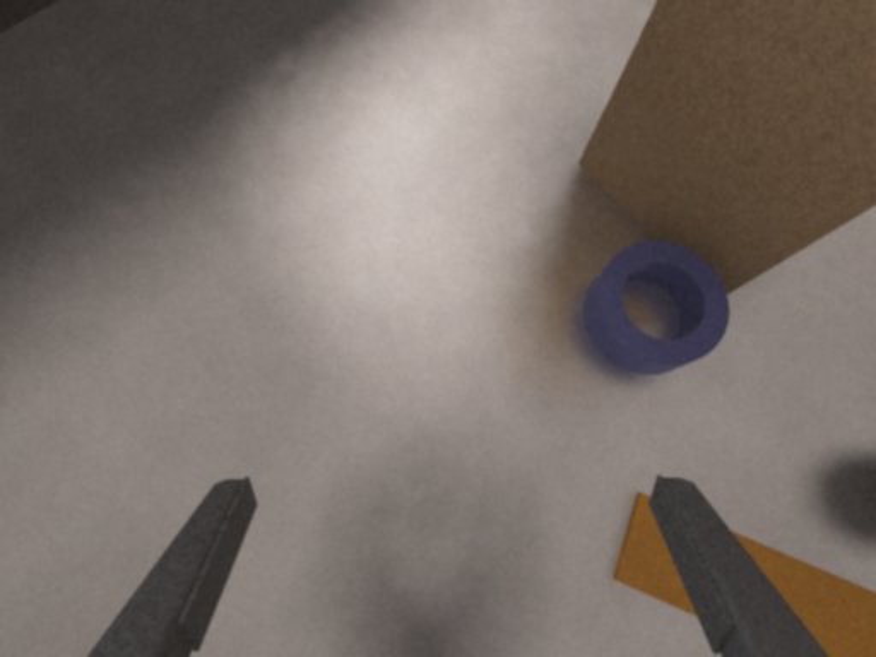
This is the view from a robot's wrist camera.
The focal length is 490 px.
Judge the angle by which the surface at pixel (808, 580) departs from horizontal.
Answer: Around 0°
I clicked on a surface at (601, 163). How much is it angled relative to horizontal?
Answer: Around 90°
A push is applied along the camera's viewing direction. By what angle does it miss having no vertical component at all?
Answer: Around 73°
